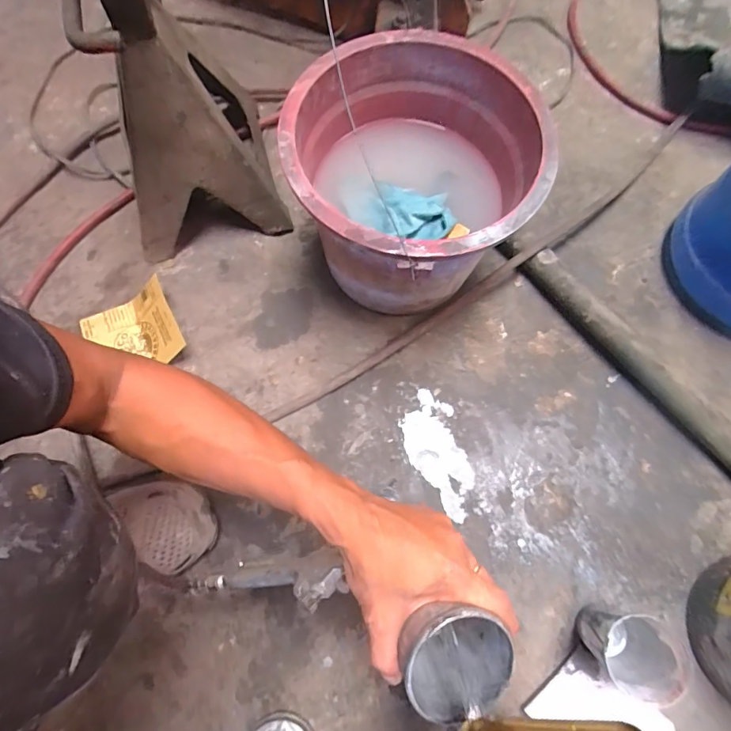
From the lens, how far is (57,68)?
763 mm

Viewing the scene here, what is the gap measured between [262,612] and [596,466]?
44.7cm

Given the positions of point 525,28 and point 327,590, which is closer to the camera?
point 327,590

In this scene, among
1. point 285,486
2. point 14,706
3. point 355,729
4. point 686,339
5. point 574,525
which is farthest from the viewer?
point 686,339

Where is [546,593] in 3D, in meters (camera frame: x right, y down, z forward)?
(0.215, 0.272, 0.529)

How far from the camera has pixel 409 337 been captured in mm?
587

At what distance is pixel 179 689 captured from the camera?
48.8 cm

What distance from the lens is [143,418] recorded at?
0.324m

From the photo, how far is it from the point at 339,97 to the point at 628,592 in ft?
2.171

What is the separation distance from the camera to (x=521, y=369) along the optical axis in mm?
608

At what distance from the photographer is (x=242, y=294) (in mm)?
634

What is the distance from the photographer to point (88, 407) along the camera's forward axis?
29.7cm

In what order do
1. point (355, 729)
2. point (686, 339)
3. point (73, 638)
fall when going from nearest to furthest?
point (73, 638) → point (355, 729) → point (686, 339)

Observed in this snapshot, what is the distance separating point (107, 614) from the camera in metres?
0.207

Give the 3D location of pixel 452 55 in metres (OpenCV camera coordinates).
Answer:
(0.097, -0.345, 0.495)

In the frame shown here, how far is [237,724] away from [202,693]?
0.050 meters

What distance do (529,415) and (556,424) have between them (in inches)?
1.43

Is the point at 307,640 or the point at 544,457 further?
the point at 544,457

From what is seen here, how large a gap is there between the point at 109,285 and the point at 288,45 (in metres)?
0.531

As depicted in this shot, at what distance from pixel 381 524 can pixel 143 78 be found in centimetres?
50.8

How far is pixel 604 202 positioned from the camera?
2.070ft

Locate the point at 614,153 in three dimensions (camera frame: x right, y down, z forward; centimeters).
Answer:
(39.7, -33.9, 70.9)

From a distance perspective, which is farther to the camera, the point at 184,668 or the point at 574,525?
the point at 574,525
